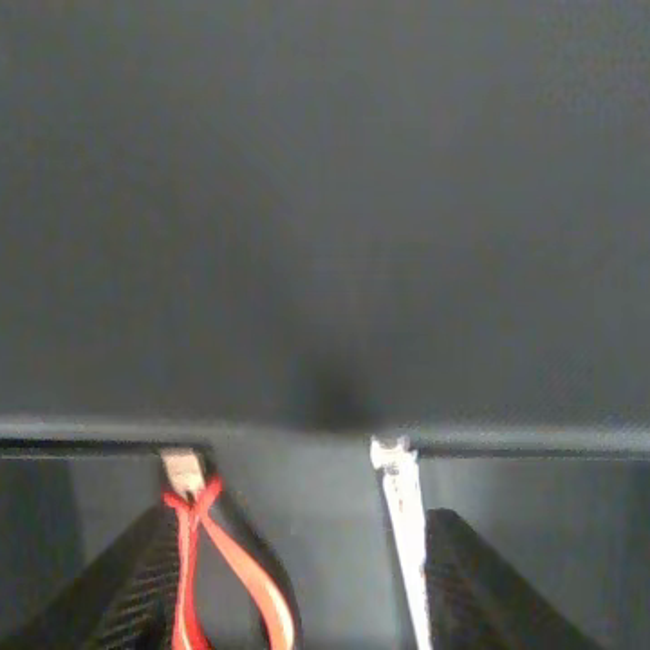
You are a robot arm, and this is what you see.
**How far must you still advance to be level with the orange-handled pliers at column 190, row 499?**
approximately 3.6 inches

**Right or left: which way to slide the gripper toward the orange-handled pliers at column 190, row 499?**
left

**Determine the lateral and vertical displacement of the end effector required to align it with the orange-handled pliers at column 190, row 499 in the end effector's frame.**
left: 1.6 inches, then down: 2.9 inches

